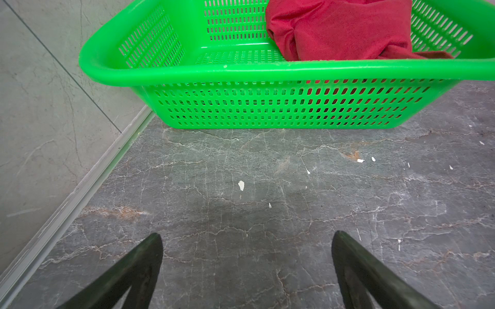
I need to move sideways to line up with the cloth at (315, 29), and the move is 9.3 cm right.
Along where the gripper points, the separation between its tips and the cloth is 20.8 cm.
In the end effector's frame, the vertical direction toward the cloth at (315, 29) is up.
